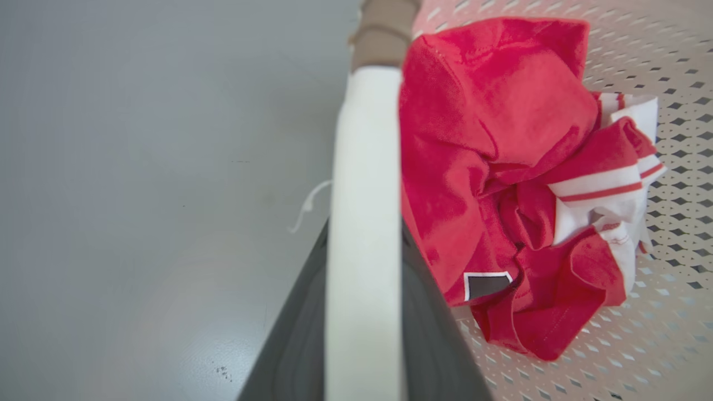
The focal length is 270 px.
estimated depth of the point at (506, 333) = 6.7 in
